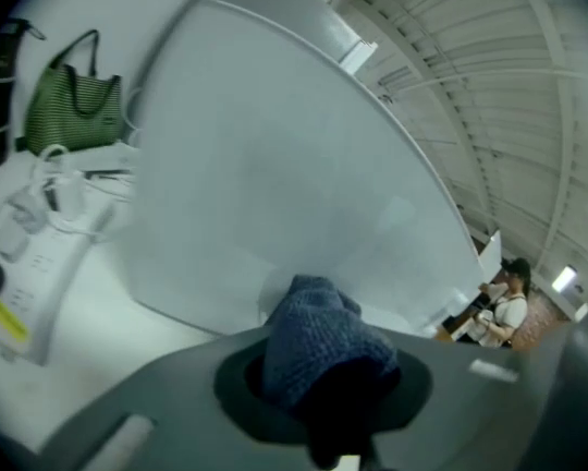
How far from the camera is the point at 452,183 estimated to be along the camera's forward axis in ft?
9.102

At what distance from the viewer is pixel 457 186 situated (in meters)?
2.654

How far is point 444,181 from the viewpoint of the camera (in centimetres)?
298.4

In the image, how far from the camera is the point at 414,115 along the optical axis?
6.594ft

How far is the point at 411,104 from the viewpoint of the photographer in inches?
72.49

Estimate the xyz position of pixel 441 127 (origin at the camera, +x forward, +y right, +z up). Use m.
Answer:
(1.731, 2.273, 1.761)

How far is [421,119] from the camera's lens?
6.408 ft

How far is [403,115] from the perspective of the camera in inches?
87.88

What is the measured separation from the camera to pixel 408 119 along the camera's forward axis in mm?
2224
